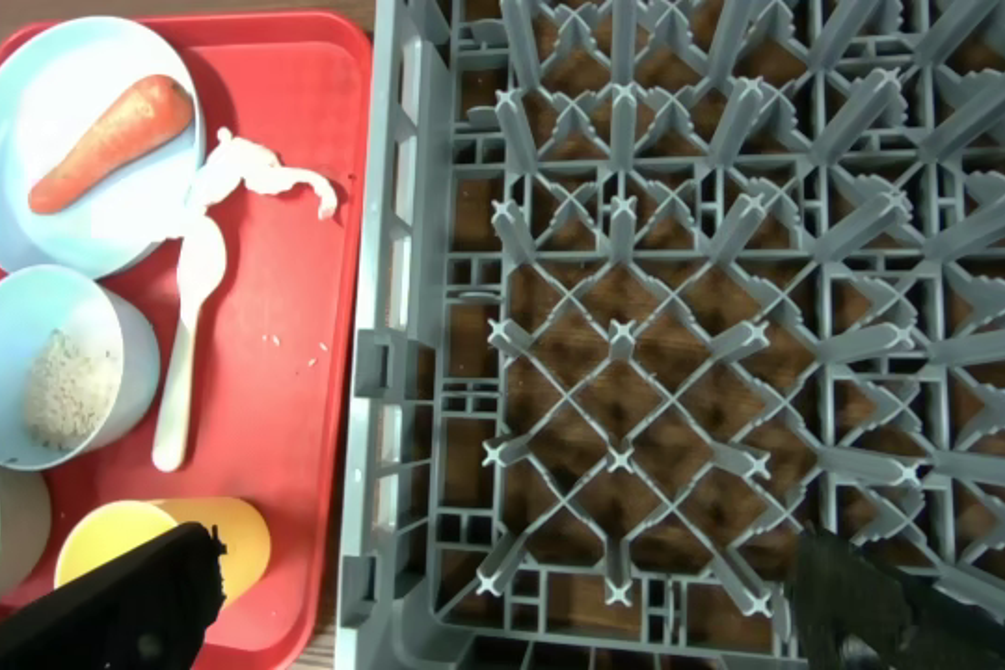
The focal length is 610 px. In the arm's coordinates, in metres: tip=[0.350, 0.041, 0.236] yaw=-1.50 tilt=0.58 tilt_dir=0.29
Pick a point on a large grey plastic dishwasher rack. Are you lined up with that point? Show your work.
Large grey plastic dishwasher rack: at (752, 280)
Where the gripper would land: (566, 457)
Offset right in the image ≈ 0.098 m
Offset up in the image ≈ 0.093 m
Image right, in the arm's axes = (cos(yaw), sin(yaw)) = (cos(-1.50), sin(-1.50)) = (0.071, -0.997)
Image up, in the arm's axes = (-sin(yaw), cos(yaw)) = (0.997, 0.071)
Move = offset right × image right + offset up × image up = 0.098 × (0.071, -0.997) + 0.093 × (0.997, 0.071) = (0.100, -0.091) m
New position = tip + move = (0.350, 0.041) + (0.100, -0.091) = (0.450, -0.050) m
Distance to move = √(0.100² + (-0.091)²) = 0.135 m
Lined up (within 0.02 m)? 0.135 ≥ 0.02, so no
